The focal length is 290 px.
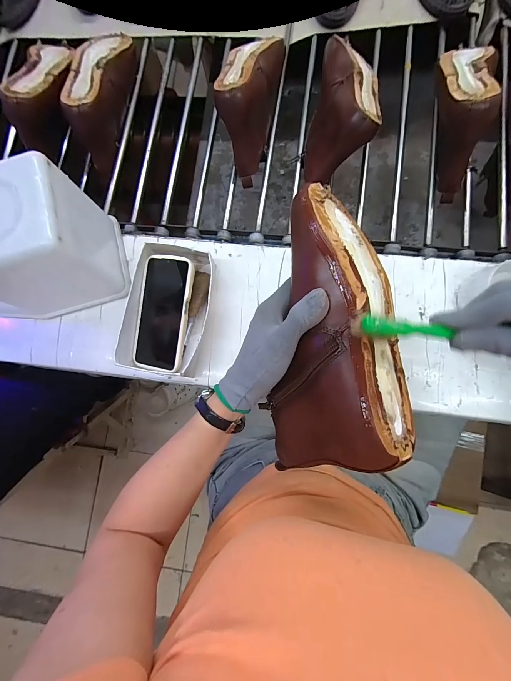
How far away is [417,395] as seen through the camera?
41.9 cm

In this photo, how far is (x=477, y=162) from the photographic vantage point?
26.19 inches

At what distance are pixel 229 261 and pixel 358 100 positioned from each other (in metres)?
0.297

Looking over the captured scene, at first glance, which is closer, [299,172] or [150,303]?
[150,303]

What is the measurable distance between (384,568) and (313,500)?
0.117m

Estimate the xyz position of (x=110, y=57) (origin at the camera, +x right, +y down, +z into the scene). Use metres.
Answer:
(-0.257, -0.501, 0.512)

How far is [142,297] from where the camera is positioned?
43.9cm

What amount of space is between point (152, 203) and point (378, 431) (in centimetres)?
56.1

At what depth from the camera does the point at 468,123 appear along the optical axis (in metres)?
0.397

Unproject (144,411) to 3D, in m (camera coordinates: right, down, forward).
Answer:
(-0.470, 0.301, 1.224)

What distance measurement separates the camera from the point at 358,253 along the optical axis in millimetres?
256

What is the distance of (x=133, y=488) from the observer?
286 mm

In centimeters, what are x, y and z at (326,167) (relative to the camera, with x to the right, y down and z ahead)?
(11.7, -28.5, 47.4)

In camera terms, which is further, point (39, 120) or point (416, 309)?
point (39, 120)

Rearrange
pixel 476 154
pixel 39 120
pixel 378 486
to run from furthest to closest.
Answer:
pixel 476 154 > pixel 39 120 > pixel 378 486

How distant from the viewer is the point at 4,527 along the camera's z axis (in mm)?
1244

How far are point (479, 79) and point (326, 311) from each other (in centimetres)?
48.0

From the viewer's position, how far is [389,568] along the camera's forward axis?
8.12 inches

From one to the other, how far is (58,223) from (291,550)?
15.91 inches

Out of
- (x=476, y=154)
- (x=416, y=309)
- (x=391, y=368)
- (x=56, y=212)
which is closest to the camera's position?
(x=391, y=368)

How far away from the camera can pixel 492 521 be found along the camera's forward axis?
1116 mm

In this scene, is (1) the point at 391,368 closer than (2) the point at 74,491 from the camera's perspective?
Yes

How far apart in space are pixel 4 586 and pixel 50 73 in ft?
6.041
